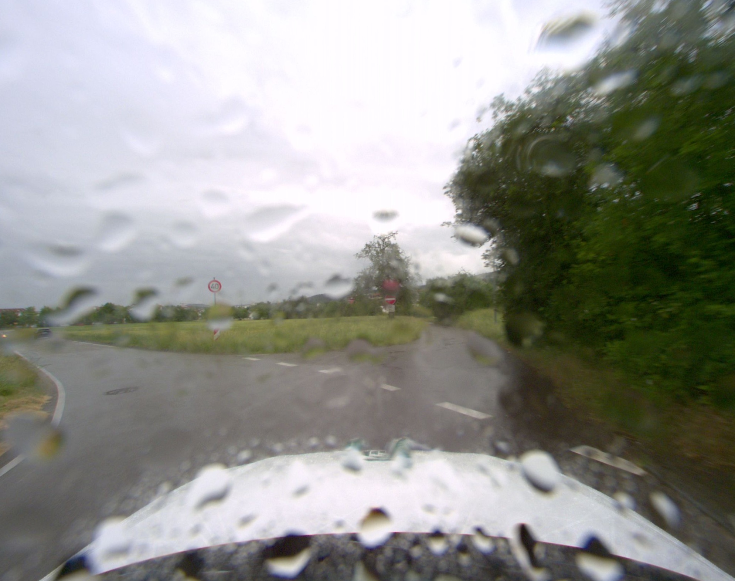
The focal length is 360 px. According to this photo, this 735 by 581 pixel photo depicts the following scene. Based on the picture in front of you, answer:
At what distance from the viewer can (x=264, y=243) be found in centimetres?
1751

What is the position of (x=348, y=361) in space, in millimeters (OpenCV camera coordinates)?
(-605, 2248, 11319)

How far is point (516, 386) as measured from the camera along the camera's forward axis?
269 inches

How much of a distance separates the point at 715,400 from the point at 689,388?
9.6 inches

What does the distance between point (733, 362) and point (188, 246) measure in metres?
17.6

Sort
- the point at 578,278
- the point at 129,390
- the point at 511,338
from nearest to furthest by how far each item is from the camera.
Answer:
the point at 578,278
the point at 129,390
the point at 511,338

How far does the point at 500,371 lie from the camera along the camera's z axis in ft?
27.9

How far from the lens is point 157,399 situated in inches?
279

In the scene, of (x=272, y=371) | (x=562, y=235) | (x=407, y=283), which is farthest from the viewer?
(x=407, y=283)

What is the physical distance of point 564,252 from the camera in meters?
8.04

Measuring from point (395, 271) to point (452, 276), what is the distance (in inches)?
309

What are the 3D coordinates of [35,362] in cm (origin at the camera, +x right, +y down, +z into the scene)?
(-852, 185, 924)

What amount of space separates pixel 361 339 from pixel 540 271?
33.5 ft

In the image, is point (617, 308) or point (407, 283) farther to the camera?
point (407, 283)

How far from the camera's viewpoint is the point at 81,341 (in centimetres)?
3340

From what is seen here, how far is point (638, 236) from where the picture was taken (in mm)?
4254

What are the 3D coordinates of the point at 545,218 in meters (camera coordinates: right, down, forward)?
(3.76, -1.50, 7.63)

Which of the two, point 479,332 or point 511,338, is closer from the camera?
point 511,338

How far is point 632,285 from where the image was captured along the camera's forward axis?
17.5 feet

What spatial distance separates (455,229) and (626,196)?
5983 millimetres

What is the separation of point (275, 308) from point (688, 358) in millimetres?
15914

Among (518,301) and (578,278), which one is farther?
(518,301)

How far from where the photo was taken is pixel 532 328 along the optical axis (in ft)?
39.6
